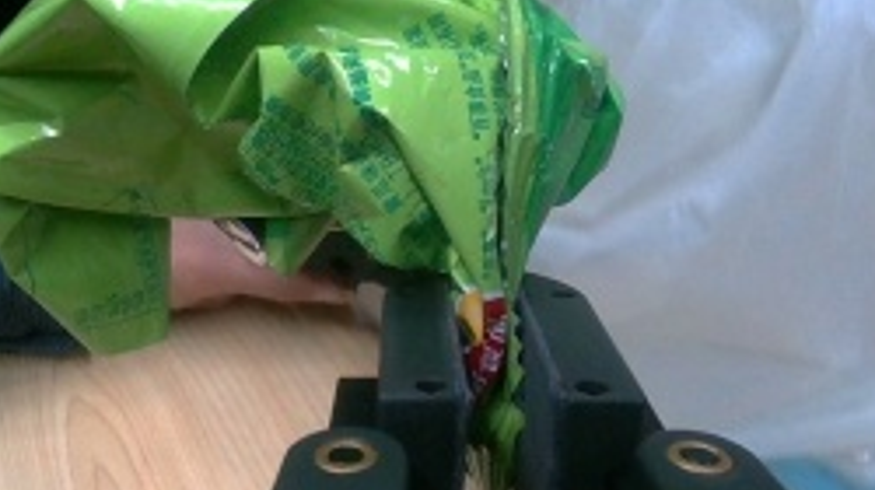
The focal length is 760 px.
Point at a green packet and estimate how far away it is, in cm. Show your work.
Location: (285, 61)
Edge pixels: (5, 29), (533, 236)
Apparent size = √((533 - 5)² + (236 - 29)²) = 567 px
Physical size ≈ 7.0 cm
Distance = focal length × physical size / apparent size = 760 × 7.0 / 567 = 9.4 cm
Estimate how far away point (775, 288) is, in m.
0.165
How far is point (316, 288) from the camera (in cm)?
33.4
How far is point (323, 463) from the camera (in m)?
0.071
